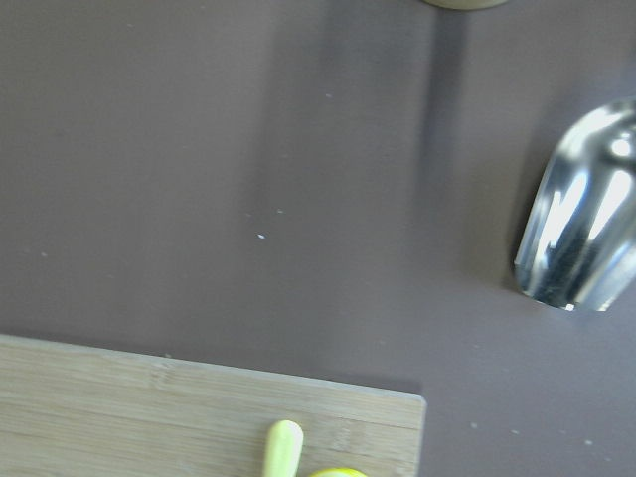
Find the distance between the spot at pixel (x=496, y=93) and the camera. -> about 34.5 cm
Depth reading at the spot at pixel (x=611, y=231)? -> about 31.1 cm
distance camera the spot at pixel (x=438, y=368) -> about 33.1 cm
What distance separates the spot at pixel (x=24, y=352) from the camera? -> about 32.6 cm
